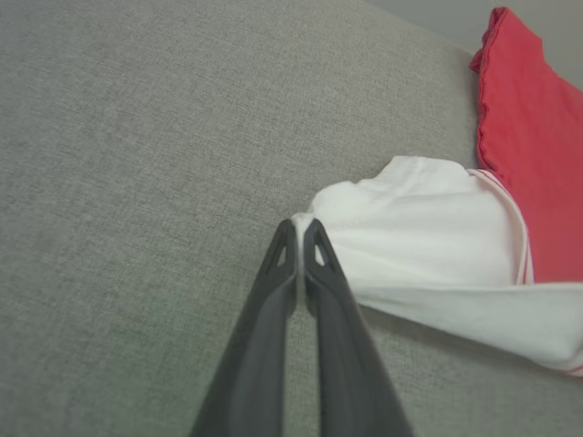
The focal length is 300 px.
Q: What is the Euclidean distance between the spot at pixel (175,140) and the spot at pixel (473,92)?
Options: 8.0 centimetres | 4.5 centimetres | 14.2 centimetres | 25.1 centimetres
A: 25.1 centimetres
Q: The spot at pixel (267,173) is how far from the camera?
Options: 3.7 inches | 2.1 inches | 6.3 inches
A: 6.3 inches
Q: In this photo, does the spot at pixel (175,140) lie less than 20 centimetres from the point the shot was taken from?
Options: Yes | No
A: Yes
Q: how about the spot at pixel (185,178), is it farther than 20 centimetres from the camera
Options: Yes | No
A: No
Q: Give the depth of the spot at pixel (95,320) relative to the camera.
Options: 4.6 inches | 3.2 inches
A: 4.6 inches
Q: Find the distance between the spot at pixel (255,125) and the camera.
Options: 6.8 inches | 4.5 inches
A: 6.8 inches
